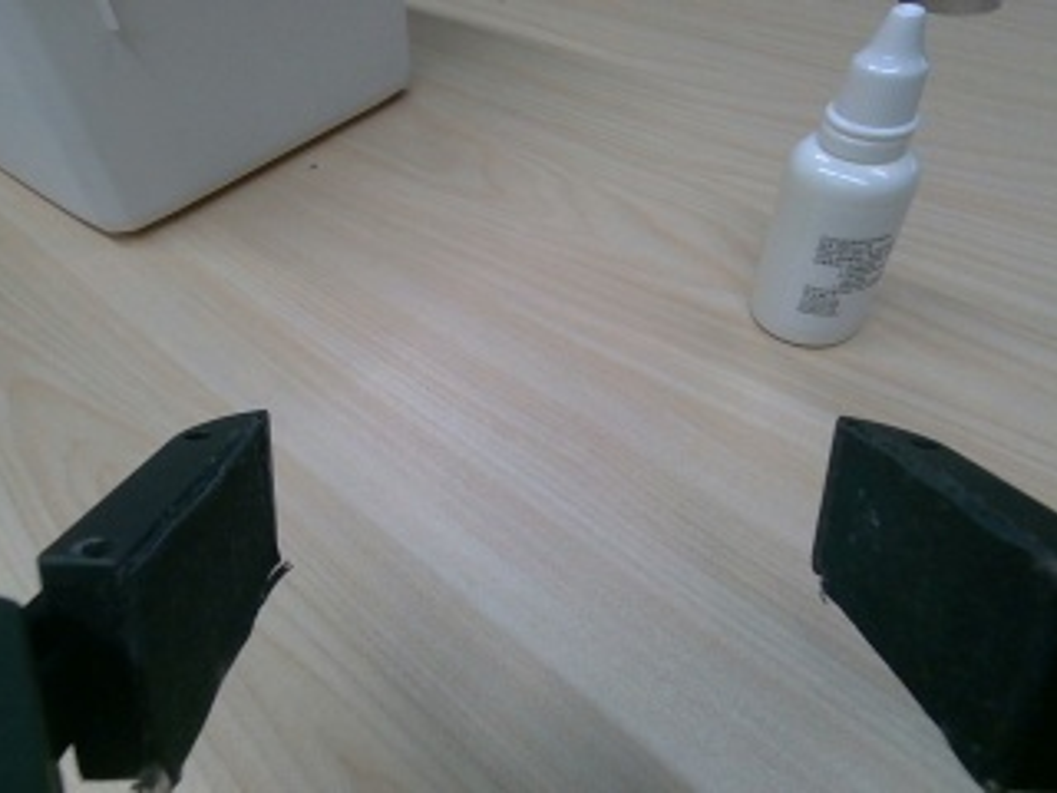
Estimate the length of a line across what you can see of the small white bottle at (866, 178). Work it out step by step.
Real span ≈ 2.9 cm
Endpoints: (794, 150), (911, 195)
Span in the image = √((911 - 794)² + (195 - 150)²) = 125 px
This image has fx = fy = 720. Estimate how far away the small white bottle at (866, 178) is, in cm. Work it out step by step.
Distance from the camera = focal length · real span / span in the image = 720 · 2.9 / 125 = 16.7 cm
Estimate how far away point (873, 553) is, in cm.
8.6
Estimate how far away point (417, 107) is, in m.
0.320
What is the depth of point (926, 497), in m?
0.078
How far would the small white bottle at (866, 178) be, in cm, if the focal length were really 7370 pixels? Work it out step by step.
Distance from the camera = focal length · real span / span in the image = 7370 · 2.9 / 125 = 171.0 cm
